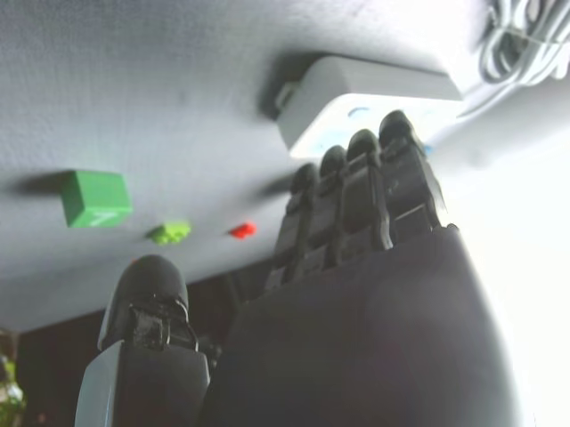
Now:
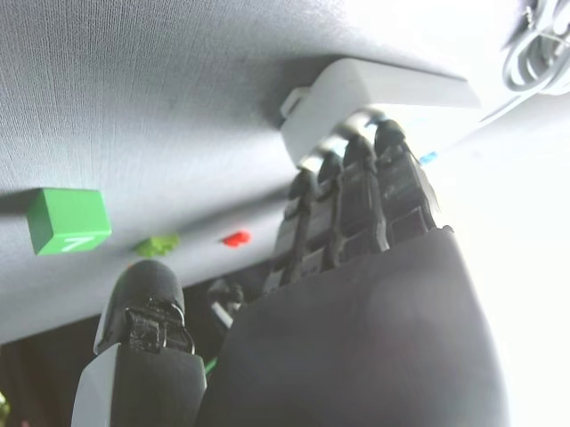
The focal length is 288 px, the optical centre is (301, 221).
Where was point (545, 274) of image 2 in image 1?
[546, 267]
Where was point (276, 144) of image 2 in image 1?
[274, 136]
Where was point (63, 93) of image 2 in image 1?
[97, 86]
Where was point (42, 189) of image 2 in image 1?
[75, 171]
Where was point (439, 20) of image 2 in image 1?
[410, 20]
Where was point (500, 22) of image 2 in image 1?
[469, 21]
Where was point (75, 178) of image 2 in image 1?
[101, 161]
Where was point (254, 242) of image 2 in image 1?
[259, 235]
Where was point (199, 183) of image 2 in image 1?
[206, 171]
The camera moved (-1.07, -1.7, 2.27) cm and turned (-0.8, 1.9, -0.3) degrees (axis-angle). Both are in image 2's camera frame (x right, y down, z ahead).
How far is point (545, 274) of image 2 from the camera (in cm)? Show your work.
Match in image 1: (546, 267)
Lens distortion: small
Without the rotation = (546, 267) rotated by (0.8, -1.9, 0.3) degrees = (529, 263)
Disparity in x = 529 - 545 = -16 px
Pixels from centre = 529 - 301 = 228 px
Depth = (focal length * move right - pixels from centre * move ahead) / disparity = (288 * (-1.07) - 228 * 2.27) / (-16) = (-308.16 - 517.56) / (-16) = -825.72 / (-16) = 51.6 cm
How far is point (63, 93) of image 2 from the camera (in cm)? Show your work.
Match in image 1: (97, 86)
Lens distortion: small
Without the rotation = (97, 86) rotated by (0.8, -1.9, 0.3) degrees = (82, 77)
Disparity in x = 82 - 63 = 19 px
Pixels from centre = 82 - 301 = -219 px
Depth = (focal length * move right - pixels from centre * move ahead) / disparity = (288 * (-1.07) - (-219) * 2.27) / 19 = (-308.16 - (-497.13)) / 19 = 188.97 / 19 = 9.9 cm
